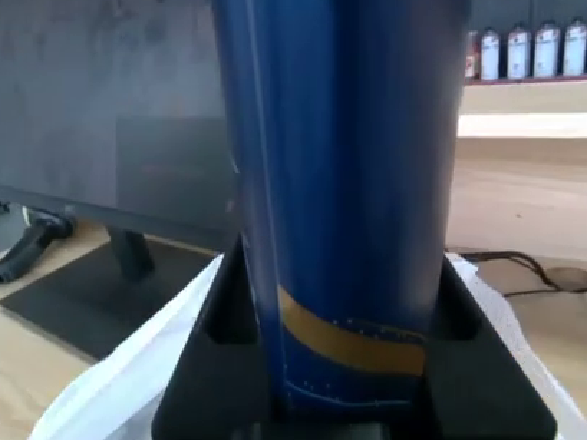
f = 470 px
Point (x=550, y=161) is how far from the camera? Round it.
0.44m
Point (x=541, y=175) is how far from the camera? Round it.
0.44m
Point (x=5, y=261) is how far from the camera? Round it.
0.61m
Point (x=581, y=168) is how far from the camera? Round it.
0.42m
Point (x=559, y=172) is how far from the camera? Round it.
0.44m
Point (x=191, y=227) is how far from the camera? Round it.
0.35m
